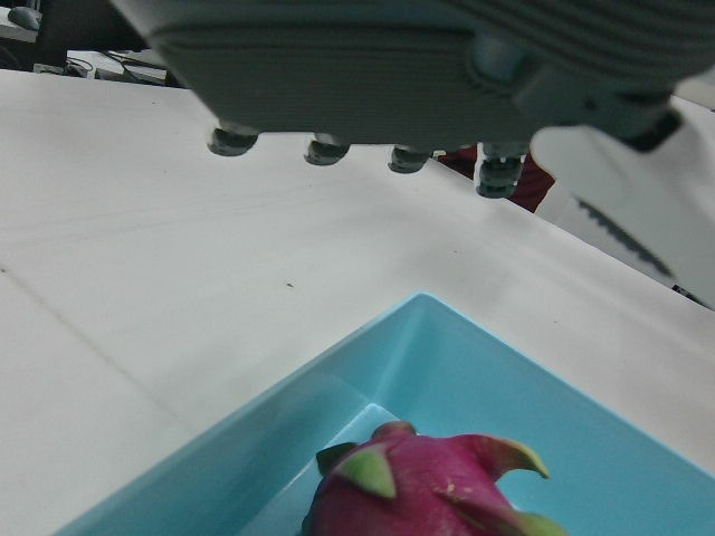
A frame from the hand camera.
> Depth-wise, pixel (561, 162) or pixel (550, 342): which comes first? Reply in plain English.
Pixel (561, 162) is closer.
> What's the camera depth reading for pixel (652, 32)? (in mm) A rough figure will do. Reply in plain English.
It's roughly 65 millimetres from the lens.
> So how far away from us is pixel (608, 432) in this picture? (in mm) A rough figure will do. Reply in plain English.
Somewhere near 302 millimetres.
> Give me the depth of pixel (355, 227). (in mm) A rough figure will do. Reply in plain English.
It's roughly 723 millimetres from the lens.
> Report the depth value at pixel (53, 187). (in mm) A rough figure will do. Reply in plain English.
About 489 millimetres.
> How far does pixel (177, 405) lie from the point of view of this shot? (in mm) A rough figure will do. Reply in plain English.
Estimated at 326 millimetres.
